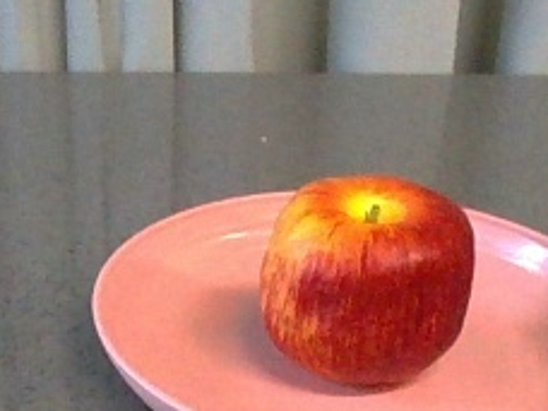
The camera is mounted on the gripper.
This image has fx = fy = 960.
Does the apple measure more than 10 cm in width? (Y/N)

N.

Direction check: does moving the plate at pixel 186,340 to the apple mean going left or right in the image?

right

